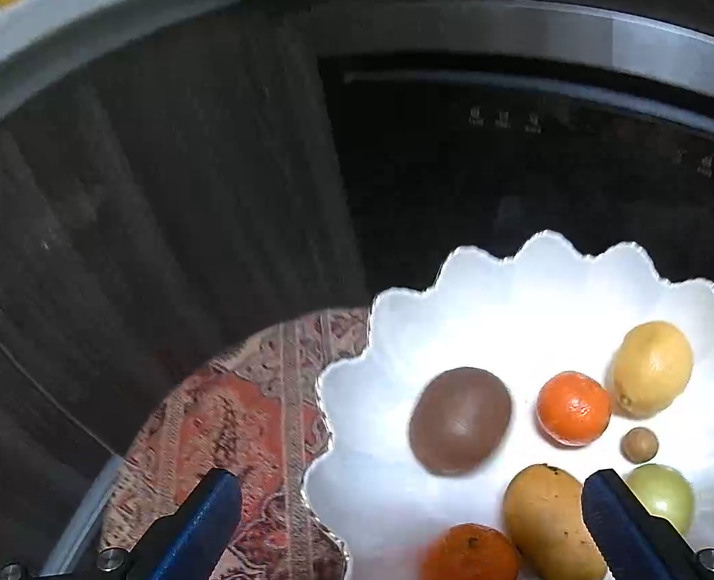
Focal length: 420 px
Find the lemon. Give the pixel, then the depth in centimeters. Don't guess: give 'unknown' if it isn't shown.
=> <652, 368>, 19.5 centimetres
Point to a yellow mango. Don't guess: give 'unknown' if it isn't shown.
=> <554, 531>
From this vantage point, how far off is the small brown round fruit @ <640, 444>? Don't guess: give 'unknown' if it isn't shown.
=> about 19.1 centimetres
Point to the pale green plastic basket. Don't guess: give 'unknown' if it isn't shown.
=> unknown
